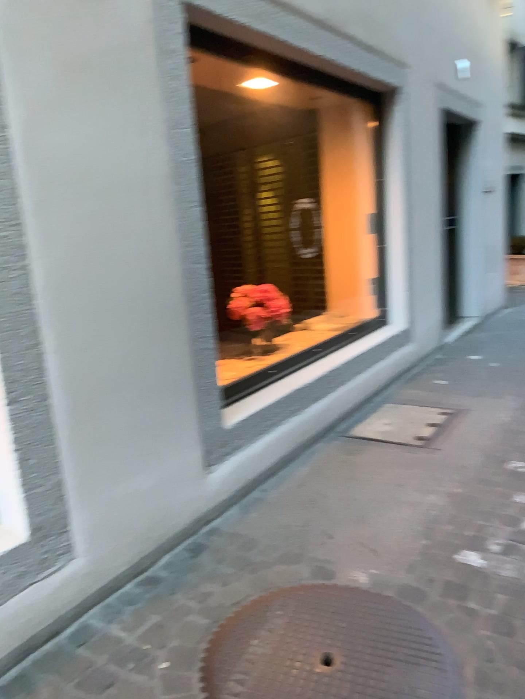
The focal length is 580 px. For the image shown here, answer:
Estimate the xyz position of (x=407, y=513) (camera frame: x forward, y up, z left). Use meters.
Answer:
(2.41, -0.71, -0.60)

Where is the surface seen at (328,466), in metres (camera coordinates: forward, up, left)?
(2.92, -0.63, -0.33)

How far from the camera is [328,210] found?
449cm

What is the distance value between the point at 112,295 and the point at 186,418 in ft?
2.00

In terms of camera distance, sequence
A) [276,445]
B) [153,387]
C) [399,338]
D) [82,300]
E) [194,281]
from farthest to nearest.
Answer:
1. [399,338]
2. [276,445]
3. [194,281]
4. [153,387]
5. [82,300]

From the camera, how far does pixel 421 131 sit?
4395mm

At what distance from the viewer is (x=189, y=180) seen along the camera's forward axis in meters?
2.26

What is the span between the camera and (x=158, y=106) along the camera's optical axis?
6.90ft

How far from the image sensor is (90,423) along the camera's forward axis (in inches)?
74.9

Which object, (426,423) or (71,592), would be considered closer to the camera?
(71,592)

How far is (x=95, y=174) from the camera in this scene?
73.6 inches

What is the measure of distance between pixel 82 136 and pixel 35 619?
1475mm

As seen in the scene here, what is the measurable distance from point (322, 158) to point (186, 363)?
8.80 ft

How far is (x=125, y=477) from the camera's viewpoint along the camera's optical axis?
2041 millimetres

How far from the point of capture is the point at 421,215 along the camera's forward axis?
180 inches

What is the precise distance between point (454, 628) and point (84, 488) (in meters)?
1.21

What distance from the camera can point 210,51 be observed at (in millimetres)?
2639

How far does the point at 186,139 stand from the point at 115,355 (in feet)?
2.91

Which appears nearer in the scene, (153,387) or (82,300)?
(82,300)

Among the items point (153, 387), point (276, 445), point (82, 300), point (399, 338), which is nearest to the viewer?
point (82, 300)

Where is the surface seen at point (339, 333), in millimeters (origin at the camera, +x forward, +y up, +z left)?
(3852, 57, -513)

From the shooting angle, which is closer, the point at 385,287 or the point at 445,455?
the point at 445,455

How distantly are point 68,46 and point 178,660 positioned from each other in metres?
1.84
